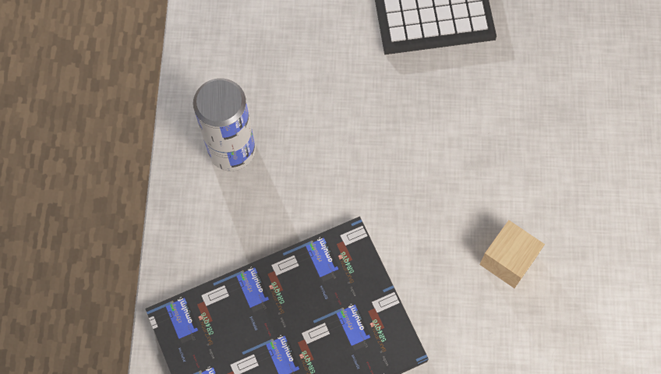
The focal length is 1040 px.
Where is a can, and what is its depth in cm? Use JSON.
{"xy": [224, 124], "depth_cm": 103.3}
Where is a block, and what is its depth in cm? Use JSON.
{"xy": [511, 254], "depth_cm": 107.6}
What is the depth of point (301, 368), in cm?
106.6
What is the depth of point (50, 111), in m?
2.138
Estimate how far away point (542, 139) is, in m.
1.167
